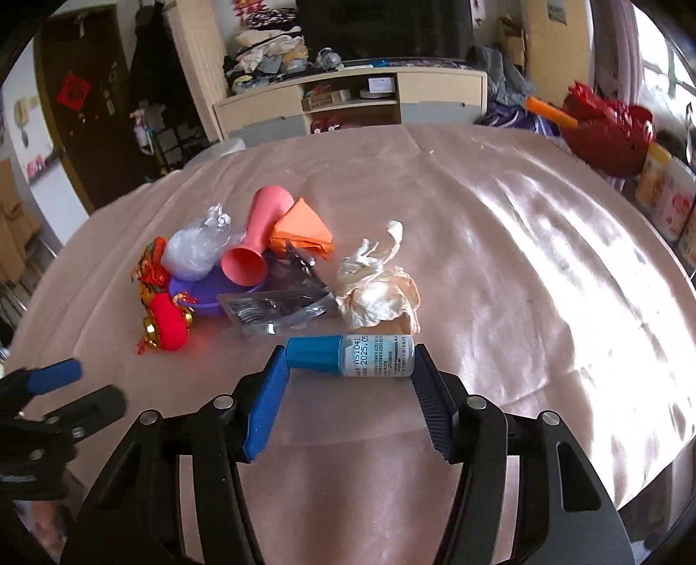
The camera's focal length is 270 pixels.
Seen from the camera, pixel <423, 234> lies at a depth of 18.5 centimeters.
Straight-line distance, the small cylindrical bottle at pixel <350, 355> to pixel <210, 127>: 158.9 centimeters.
For the purple dish at pixel <205, 289> versus the cluttered low cabinet at pixel <348, 100>, closer to the camera is the purple dish.
